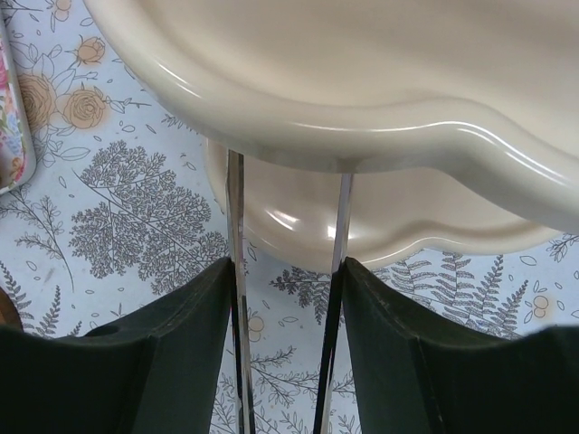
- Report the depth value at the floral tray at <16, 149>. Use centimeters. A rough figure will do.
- About 23 cm.
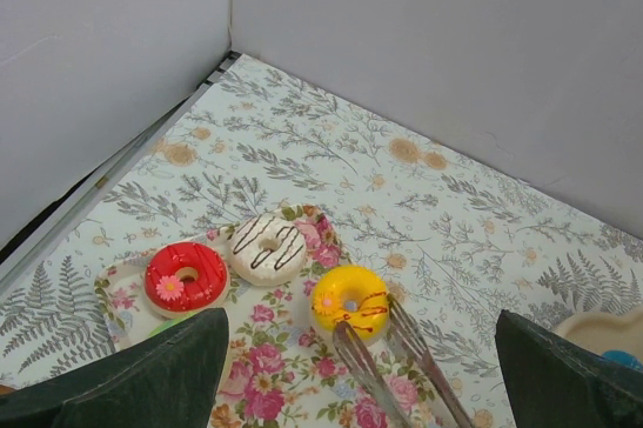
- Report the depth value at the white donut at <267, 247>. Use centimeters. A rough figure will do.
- About 41 cm.
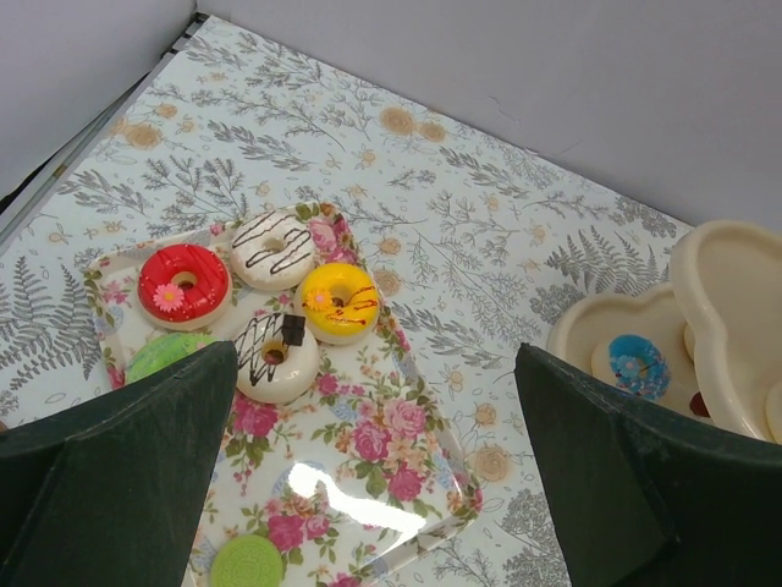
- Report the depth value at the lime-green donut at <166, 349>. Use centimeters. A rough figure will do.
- About 33 cm.
